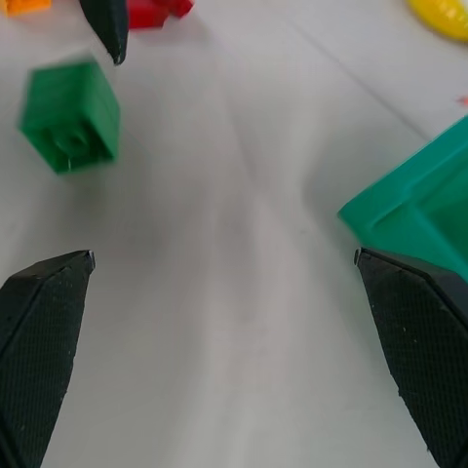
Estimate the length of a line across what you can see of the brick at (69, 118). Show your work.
Actual size ~ 5.0 cm
Edge pixels: (56, 64), (82, 169)
Size in pixels = sqrt((82 - 56)**2 + (169 - 64)**2) = 108 px
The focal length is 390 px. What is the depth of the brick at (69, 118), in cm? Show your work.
Distance from the camera = focal length * actual size / size in pixels = 390 * 5.0 / 108 = 18.1 cm
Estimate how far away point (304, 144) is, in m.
0.25
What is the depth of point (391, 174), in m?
0.18
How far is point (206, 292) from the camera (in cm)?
18.2
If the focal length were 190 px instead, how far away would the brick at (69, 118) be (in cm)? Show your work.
Distance from the camera = focal length * actual size / size in pixels = 190 * 5.0 / 108 = 8.8 cm
